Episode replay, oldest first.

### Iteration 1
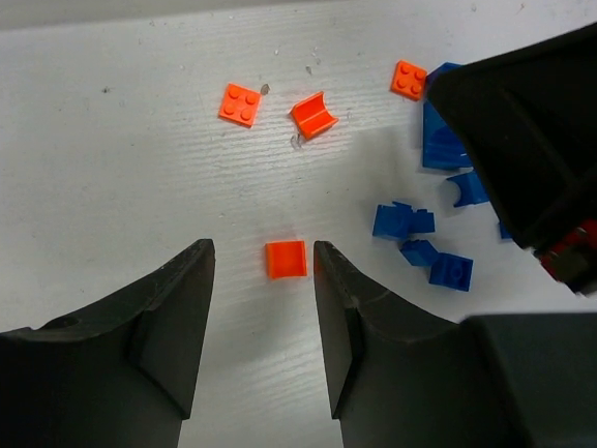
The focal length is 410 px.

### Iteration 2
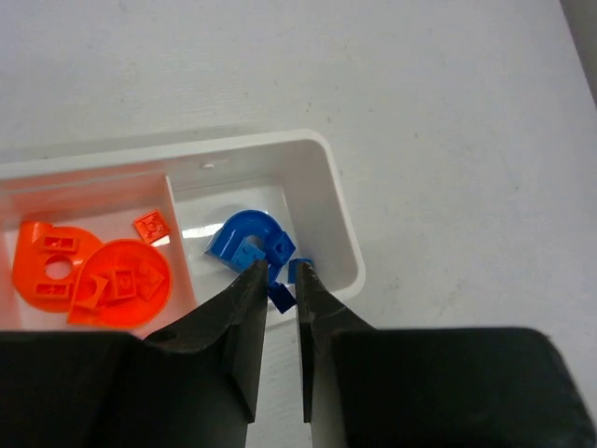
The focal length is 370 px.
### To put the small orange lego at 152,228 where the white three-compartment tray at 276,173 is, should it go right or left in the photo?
Right.

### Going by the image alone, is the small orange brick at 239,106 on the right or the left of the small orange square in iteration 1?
Left.

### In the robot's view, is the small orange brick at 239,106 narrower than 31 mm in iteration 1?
Yep.

